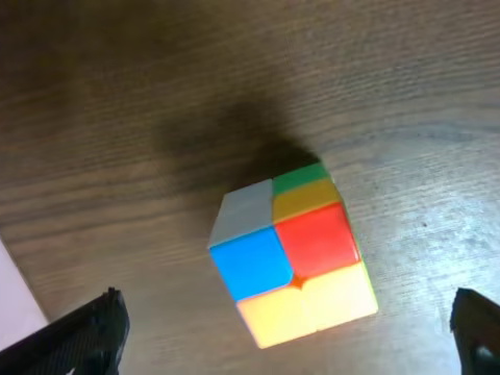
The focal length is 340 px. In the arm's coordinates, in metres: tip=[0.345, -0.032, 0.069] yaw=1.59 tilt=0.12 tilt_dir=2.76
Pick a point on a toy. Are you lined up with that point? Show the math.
Toy: pixel (285, 254)
Spot straight below the gripper: (277, 259)
Offset right in the picture ≈ 0.003 m
Offset up in the picture ≈ 0.002 m
Picture right, in the arm's axes = (cos(yaw), sin(yaw)) = (cos(1.59), sin(1.59)) = (-0.019, 1.000)
Picture up, in the arm's axes = (-sin(yaw), cos(yaw)) = (-1.000, -0.019)
Move = offset right · picture right + offset up · picture up = 0.003 · (-0.019, 1.000) + 0.002 · (-1.000, -0.019) = (-0.002, 0.003) m
New position = tip + move = (0.345, -0.032) + (-0.002, 0.003) = (0.343, -0.029) m
Length of the move = √((-0.002)² + 0.003²) = 0.004 m
Lined up (within 0.02 m)? 0.004 < 0.02, so yes
